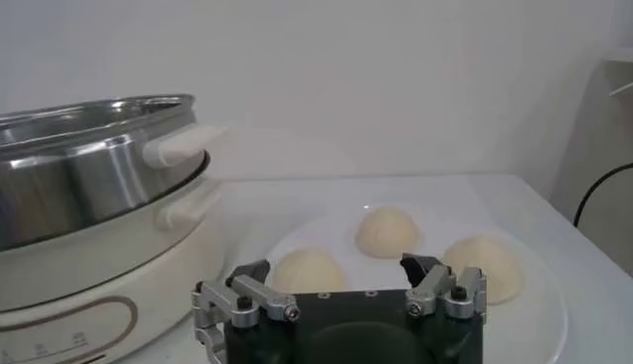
3D dist the spot at pixel (558,75) to the spot at pixel (580,101) (metres): 0.060
shallower of the spot at pixel (86,324) and the spot at pixel (558,75): spot at pixel (86,324)
deeper of the spot at pixel (608,82) and the spot at pixel (35,164): spot at pixel (608,82)
depth reading for the spot at pixel (99,273) (metres): 0.283
distance camera to the spot at pixel (580,101) (metres): 0.542
the spot at pixel (226,19) camera depth (metres): 0.600
